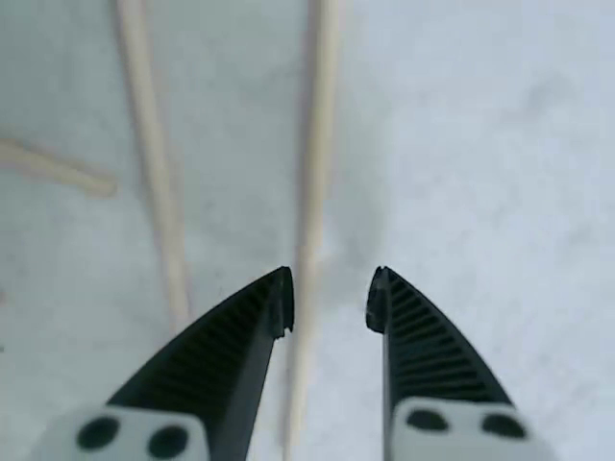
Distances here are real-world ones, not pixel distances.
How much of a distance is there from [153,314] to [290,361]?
2.26 inches

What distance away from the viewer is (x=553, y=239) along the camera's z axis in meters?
0.154

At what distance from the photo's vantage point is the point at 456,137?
0.139 m

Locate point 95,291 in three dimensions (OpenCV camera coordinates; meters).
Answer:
(-0.083, 0.023, 0.163)

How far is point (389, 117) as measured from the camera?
0.136 meters

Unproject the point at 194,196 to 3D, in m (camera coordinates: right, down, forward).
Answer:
(-0.041, -0.012, 0.148)

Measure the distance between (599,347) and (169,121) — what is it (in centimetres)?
18.2

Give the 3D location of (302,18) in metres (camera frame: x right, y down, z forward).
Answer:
(-0.004, -0.061, 0.126)

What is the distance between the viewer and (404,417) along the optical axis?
3.07 inches

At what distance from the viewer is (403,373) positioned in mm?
93

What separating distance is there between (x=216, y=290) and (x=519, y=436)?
0.115m

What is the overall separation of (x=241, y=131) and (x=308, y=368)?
99 millimetres

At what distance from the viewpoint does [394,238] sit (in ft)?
0.504

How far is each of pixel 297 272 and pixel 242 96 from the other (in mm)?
64

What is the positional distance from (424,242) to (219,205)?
0.073m

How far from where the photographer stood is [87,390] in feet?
0.596

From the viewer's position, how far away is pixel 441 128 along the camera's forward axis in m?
0.138

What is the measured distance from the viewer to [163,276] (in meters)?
0.160
